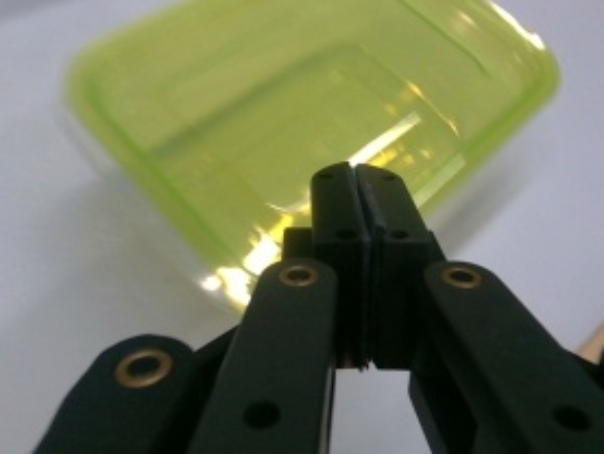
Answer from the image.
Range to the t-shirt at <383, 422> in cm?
not in frame
Can you see the container?
yes
If I'm looking through this camera, how far away is point <223, 79> in cm?
21.3
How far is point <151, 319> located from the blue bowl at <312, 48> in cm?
not found
